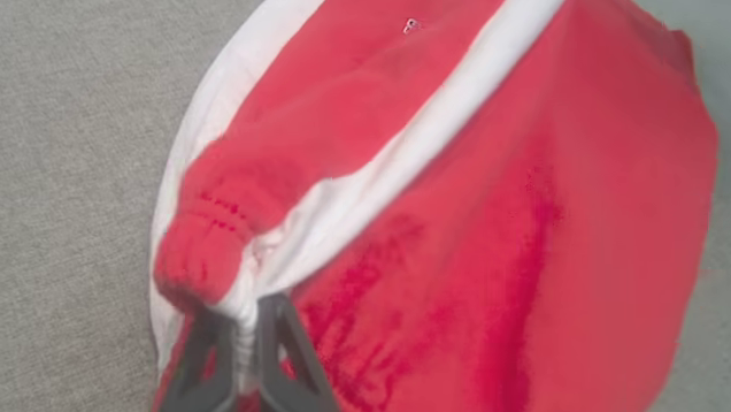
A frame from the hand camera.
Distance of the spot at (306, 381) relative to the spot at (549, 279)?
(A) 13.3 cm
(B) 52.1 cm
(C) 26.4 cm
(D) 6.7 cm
A
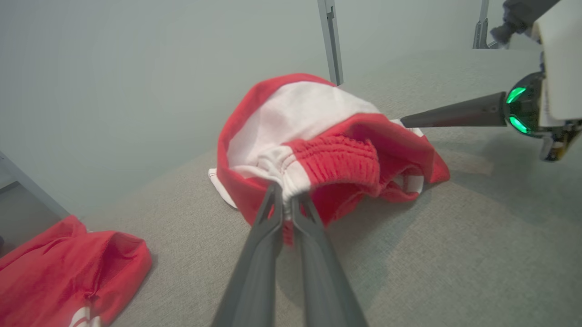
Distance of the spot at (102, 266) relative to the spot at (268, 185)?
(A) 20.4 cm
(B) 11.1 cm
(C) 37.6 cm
A
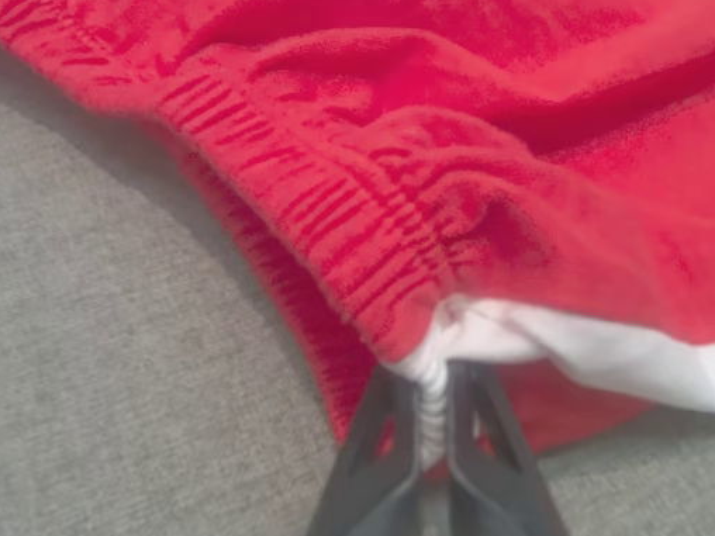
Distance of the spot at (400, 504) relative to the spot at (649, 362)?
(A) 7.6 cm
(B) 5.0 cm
B
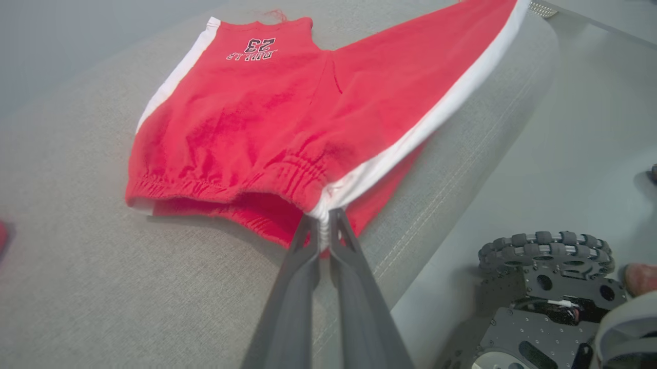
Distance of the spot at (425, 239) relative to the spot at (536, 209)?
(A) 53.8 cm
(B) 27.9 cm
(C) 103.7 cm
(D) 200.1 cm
A
